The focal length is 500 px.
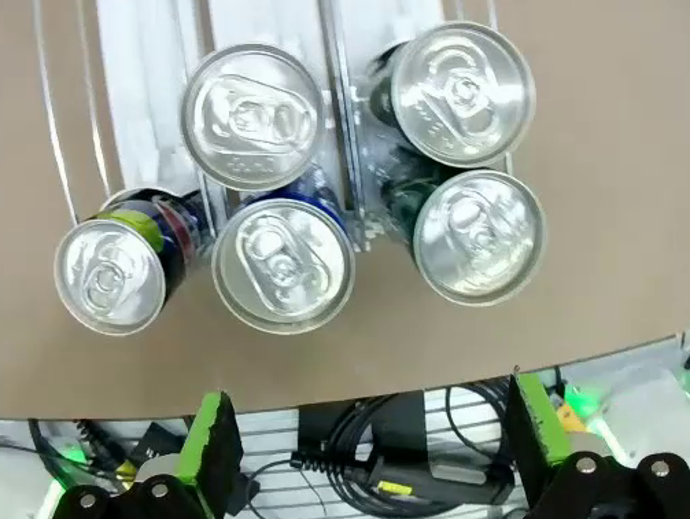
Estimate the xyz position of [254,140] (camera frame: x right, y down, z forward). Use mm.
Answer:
(-30, -40, 162)

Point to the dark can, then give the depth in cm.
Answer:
(111,279), 19.1 cm

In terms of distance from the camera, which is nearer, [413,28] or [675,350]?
[413,28]

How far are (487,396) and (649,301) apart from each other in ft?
0.769

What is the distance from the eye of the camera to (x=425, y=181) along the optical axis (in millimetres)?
194

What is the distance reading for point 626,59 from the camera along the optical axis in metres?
0.297

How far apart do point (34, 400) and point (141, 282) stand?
25.8 centimetres

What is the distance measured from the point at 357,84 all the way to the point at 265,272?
16.3 cm

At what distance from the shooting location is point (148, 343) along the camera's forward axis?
0.337m

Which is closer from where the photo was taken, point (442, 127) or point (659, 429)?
point (442, 127)

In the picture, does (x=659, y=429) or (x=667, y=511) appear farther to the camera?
(x=659, y=429)

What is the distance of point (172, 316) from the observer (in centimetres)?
33.1

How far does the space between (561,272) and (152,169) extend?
0.954 ft

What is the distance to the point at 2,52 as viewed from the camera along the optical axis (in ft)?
0.872

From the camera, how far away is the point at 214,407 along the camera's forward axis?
0.128m

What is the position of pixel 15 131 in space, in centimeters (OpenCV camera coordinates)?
(-22.8, -8.9, 28.4)

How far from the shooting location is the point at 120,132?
0.286 meters

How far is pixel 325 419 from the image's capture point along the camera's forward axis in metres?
0.520
